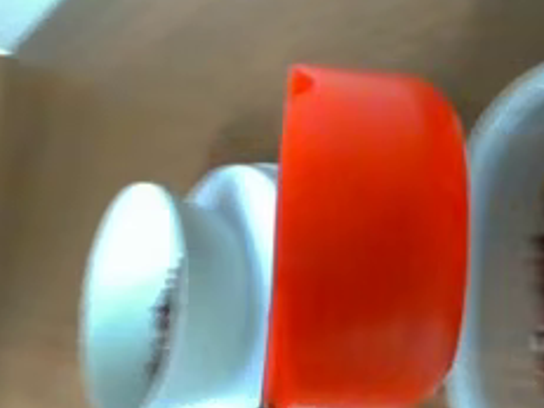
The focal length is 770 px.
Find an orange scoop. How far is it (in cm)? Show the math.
Pixel: (368, 272)
Edge pixels: (276, 245), (464, 257)
Size in pixels = sqrt((464 - 276)^2 + (257 - 245)^2) = 188 px
Physical size: about 2.6 cm
Depth = focal length * physical size / size in pixels = 770 * 2.6 / 188 = 10.6 cm
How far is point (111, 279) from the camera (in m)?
0.429
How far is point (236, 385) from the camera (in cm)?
36.2
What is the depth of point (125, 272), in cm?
43.0
